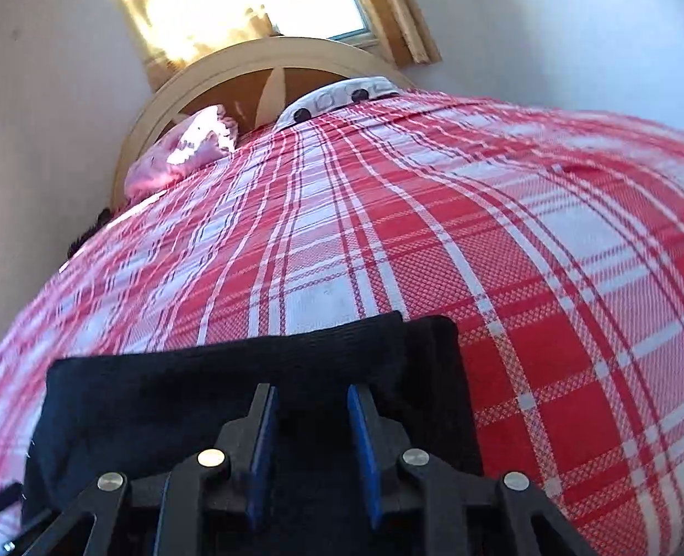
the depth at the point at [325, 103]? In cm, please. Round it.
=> 133 centimeters.
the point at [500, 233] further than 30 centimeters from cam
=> No.
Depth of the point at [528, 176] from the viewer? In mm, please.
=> 227 millimeters.
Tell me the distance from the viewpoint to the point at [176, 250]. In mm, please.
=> 472 millimeters.
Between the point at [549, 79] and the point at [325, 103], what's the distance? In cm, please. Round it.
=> 118 centimeters.
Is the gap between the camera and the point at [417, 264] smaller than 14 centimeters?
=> No.
